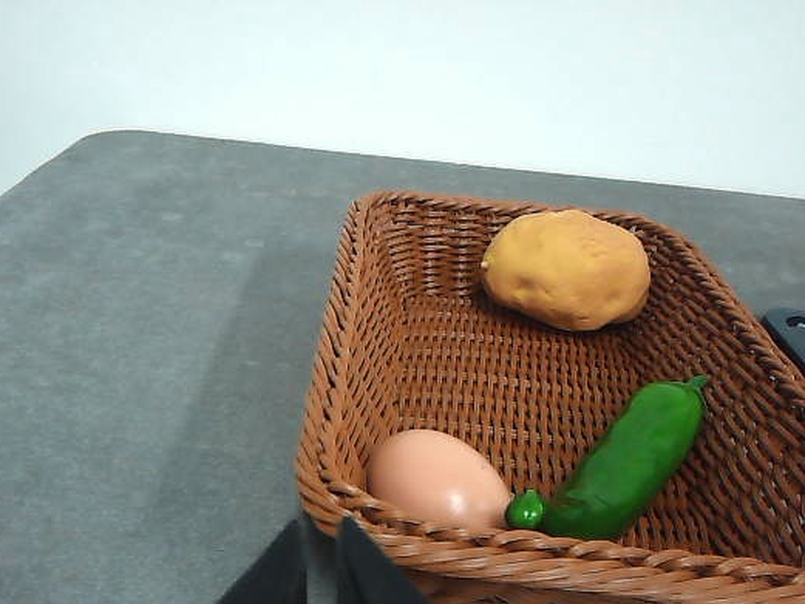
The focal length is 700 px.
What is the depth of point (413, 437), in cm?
25.6
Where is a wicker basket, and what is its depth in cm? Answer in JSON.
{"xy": [349, 309], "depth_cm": 30.4}
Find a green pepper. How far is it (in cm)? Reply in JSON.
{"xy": [628, 461], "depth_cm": 26.9}
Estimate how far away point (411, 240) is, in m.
0.434
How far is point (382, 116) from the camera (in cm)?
68.8
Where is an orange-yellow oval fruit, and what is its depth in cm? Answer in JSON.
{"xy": [566, 271], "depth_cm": 36.6}
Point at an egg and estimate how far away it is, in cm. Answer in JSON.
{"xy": [434, 481], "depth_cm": 23.9}
